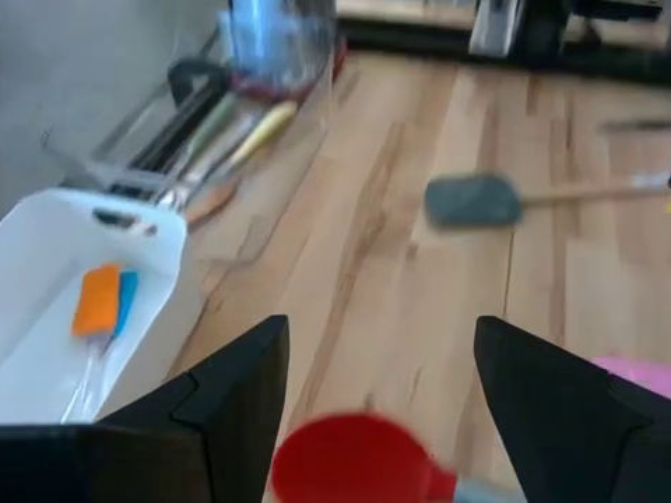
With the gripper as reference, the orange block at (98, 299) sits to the left.
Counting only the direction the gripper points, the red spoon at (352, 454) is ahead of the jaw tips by 10.2 centimetres.
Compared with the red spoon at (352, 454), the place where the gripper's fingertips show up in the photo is higher.
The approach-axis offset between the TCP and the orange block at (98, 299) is 21.5 centimetres.
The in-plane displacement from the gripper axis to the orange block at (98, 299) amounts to 19.7 centimetres to the left and 9.4 centimetres down.
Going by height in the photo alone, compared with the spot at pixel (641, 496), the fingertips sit higher.
